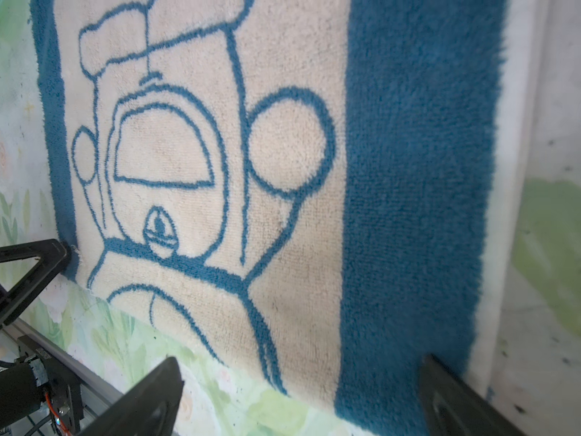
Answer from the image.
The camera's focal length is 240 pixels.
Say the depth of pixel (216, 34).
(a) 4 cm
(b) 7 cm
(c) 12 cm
(c) 12 cm
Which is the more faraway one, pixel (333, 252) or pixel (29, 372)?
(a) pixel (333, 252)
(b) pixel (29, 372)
(b) pixel (29, 372)
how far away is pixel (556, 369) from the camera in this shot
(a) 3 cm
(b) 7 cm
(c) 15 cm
(b) 7 cm
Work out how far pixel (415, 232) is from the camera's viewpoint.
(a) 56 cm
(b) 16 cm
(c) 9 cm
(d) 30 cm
(c) 9 cm
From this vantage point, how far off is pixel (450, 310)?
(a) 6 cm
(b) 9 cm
(b) 9 cm
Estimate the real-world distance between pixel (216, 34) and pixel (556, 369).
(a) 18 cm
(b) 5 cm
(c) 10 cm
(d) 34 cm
(a) 18 cm
